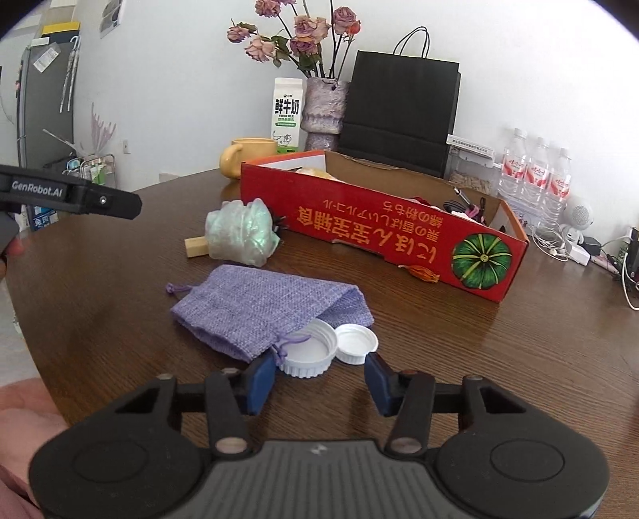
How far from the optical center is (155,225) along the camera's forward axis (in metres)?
0.329

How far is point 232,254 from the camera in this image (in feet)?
0.818

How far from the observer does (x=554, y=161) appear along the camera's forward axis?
1.605ft

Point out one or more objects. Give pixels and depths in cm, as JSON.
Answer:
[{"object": "wooden block", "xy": [196, 246], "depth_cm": 26.6}, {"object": "purple cloth pouch", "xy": [260, 308], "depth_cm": 17.6}, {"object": "crumpled green plastic bag", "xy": [240, 232], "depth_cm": 23.9}, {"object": "large cap", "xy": [308, 351], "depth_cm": 16.5}, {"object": "red cardboard box", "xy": [380, 224], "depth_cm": 28.6}, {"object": "small cap", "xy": [356, 342], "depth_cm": 18.8}]

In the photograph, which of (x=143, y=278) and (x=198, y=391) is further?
(x=143, y=278)

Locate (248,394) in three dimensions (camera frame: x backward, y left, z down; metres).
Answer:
(-0.091, 0.023, 0.035)

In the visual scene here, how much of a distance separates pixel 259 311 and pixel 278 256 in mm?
124

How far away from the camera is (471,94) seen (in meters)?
0.543

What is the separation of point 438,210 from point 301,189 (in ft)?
0.471

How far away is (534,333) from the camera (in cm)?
22.9

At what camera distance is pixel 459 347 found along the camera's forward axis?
0.206 metres

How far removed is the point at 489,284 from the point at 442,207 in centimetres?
23.7

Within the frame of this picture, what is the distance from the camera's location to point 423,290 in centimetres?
26.6

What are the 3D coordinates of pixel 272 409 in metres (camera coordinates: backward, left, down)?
(-0.148, 0.025, 0.065)

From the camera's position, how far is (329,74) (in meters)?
0.587

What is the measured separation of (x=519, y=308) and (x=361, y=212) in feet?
0.648

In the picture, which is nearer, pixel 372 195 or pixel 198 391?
pixel 198 391
